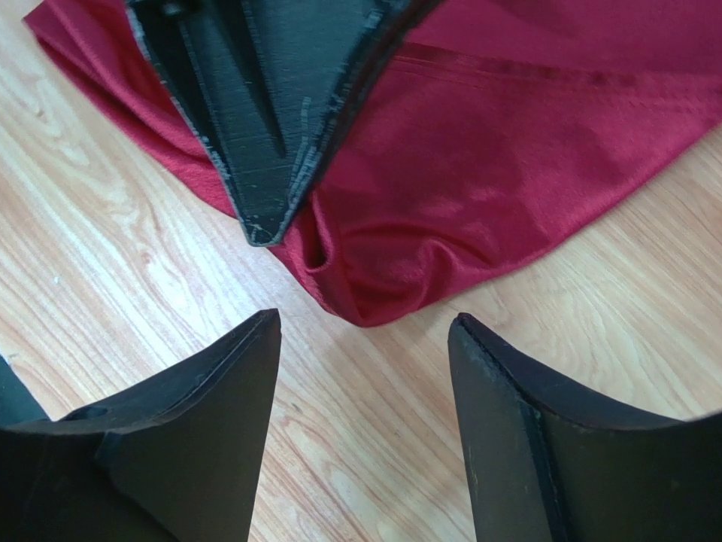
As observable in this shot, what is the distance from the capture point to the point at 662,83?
20.4cm

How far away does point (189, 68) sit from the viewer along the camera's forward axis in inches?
5.28

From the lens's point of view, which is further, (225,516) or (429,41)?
(429,41)

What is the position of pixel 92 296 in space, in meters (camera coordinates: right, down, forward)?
(-0.116, 0.011, 0.209)

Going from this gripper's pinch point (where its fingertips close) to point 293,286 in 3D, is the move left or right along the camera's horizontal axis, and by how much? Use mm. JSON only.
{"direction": "left", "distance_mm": 28}

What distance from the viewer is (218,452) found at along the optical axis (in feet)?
0.305

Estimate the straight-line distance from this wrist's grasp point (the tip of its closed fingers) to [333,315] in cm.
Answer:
5.0

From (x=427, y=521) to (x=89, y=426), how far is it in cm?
15.7

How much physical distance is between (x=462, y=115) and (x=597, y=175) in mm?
61

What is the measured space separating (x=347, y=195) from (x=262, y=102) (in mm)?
74

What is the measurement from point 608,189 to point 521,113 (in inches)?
1.90

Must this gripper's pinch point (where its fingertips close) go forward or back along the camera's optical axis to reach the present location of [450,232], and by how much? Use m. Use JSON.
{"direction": "forward", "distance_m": 0.049}

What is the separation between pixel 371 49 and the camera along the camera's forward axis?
0.116 meters

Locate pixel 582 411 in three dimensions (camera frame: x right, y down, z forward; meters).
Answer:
(0.034, 0.022, 0.075)

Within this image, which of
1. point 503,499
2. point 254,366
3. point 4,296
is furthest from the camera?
point 4,296

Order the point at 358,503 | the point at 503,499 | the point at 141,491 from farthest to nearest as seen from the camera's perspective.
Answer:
the point at 358,503
the point at 503,499
the point at 141,491

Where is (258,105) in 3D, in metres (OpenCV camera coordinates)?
(-0.029, -0.046, 0.135)

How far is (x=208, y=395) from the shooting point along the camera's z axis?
8.7 cm

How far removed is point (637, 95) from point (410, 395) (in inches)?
6.25

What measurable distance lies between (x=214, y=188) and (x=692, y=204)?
0.655ft

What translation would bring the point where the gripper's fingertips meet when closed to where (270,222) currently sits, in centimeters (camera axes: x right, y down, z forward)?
(-3.0, -3.2, 0.9)

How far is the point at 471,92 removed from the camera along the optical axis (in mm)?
209

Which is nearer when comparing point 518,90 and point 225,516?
point 225,516

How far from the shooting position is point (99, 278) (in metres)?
0.210

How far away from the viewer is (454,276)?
0.195m

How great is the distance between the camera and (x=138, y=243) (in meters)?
0.211

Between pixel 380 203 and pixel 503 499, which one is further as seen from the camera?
pixel 380 203
